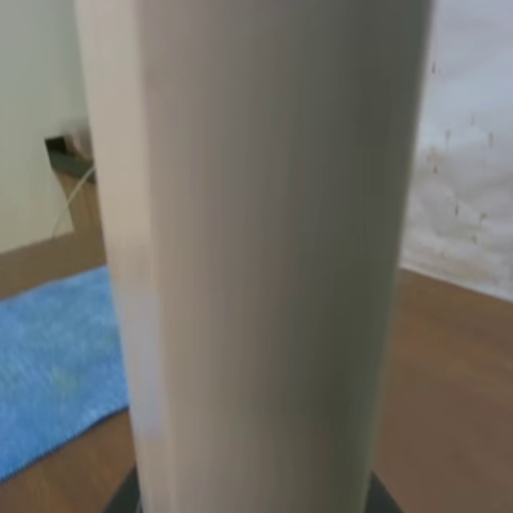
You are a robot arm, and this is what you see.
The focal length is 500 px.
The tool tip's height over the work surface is nineteen centimetres.
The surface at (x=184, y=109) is twenty-five centimetres above the work surface.
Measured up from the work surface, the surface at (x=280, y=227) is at twenty-four centimetres.
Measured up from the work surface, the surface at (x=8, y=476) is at zero centimetres.
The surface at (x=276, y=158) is twenty-five centimetres above the work surface.
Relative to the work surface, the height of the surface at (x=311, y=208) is twenty-four centimetres.
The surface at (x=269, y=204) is twenty-four centimetres above the work surface.
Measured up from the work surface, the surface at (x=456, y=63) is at twenty-one centimetres.
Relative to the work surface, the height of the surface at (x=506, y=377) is zero centimetres.
